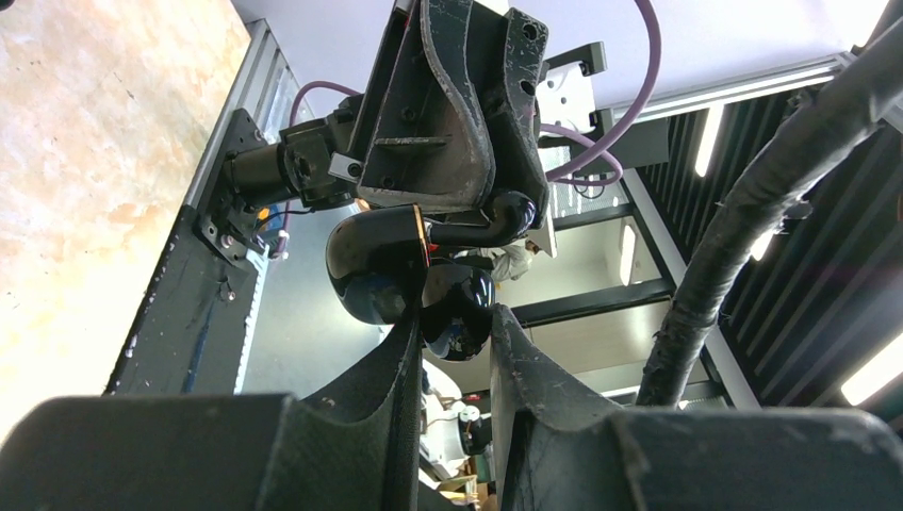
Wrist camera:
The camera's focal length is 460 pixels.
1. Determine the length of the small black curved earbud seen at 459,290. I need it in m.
0.029 metres.
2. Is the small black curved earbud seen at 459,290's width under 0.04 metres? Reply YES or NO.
YES.
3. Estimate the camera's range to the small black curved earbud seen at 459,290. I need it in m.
0.127 metres.
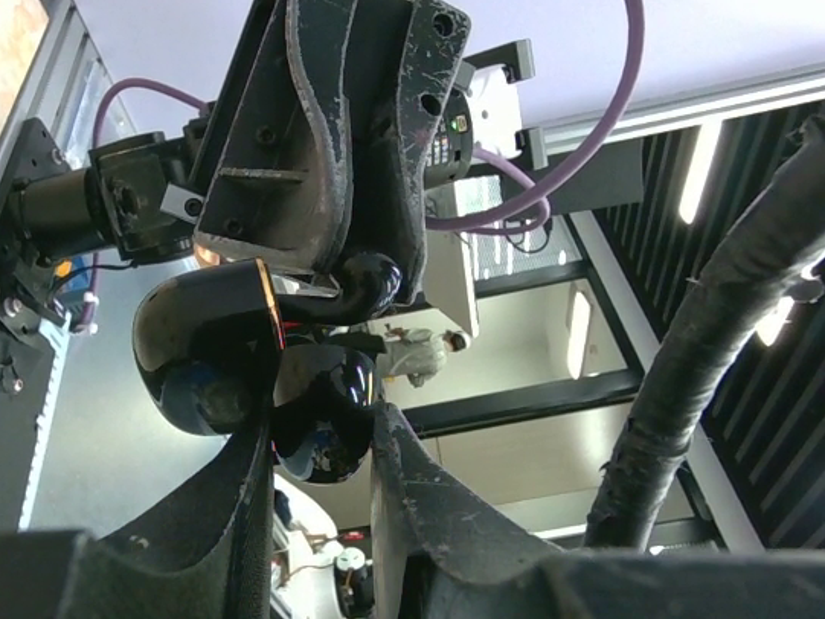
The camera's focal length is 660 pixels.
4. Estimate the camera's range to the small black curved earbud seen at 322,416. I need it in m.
0.128 metres.
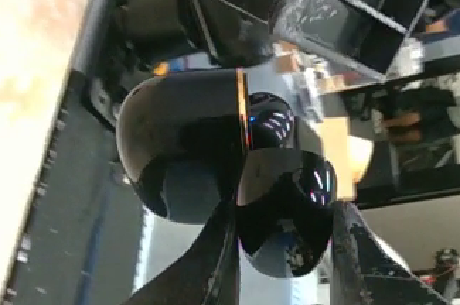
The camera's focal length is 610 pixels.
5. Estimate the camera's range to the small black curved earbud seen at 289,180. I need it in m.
0.125 metres.
